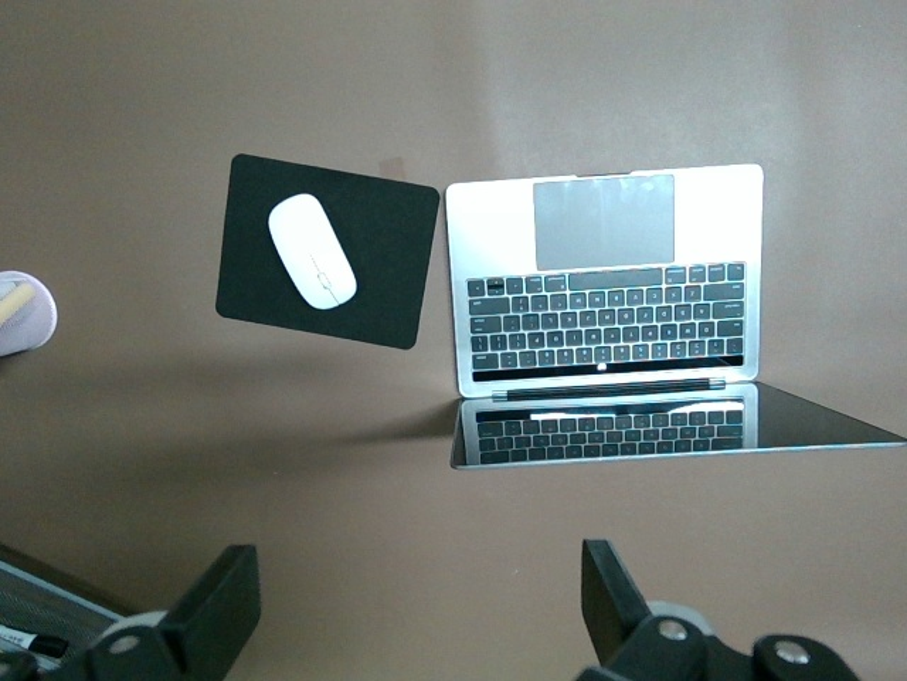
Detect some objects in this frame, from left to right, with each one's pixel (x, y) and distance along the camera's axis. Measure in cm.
white computer mouse: [302, 234], 52.2 cm
black mouse pad: [384, 227], 53.9 cm
silver laptop: [632, 291], 53.9 cm

